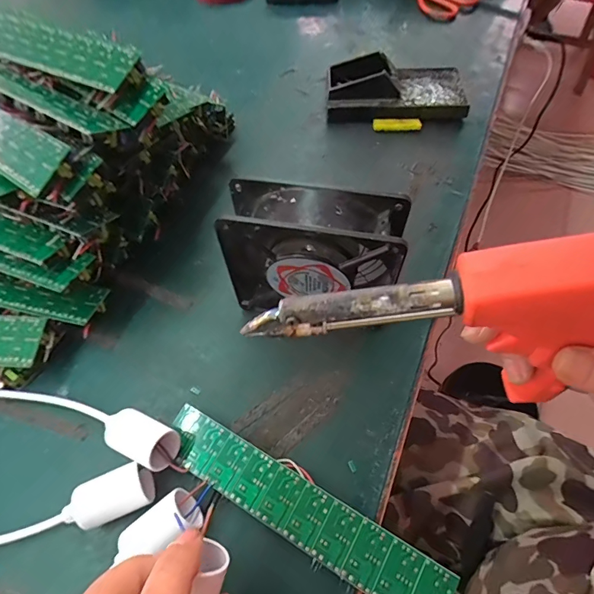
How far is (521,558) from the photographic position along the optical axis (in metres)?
0.313

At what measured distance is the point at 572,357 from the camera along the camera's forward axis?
0.610ft

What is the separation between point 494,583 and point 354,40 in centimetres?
62.1

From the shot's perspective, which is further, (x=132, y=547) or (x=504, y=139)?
(x=504, y=139)

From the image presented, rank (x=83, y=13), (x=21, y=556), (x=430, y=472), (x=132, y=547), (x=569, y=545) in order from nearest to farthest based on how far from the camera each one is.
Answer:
1. (x=132, y=547)
2. (x=21, y=556)
3. (x=569, y=545)
4. (x=430, y=472)
5. (x=83, y=13)

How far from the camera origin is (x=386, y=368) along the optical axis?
31.2 cm

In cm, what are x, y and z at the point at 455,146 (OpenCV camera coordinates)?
(17.3, -16.4, 43.3)

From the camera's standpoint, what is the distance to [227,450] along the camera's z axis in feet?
0.893

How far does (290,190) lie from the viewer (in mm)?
257

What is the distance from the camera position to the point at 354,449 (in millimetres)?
286

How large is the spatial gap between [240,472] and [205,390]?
7.2 cm

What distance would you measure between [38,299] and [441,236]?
357mm

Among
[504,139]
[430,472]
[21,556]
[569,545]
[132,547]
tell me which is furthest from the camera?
[504,139]

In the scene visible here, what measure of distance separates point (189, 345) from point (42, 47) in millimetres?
253

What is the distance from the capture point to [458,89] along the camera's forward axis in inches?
18.40

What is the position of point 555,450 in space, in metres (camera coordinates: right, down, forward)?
(0.258, 0.153, 0.397)

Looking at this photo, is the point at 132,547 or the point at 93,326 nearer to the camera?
the point at 132,547

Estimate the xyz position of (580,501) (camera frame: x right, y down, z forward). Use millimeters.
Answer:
(267, 193, 373)

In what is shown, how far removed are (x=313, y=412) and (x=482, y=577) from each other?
7.97 inches

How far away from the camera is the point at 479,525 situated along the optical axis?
1.253 feet

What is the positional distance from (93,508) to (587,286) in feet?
0.960

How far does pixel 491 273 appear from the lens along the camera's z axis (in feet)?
0.528

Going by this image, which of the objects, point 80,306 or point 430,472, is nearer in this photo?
point 80,306
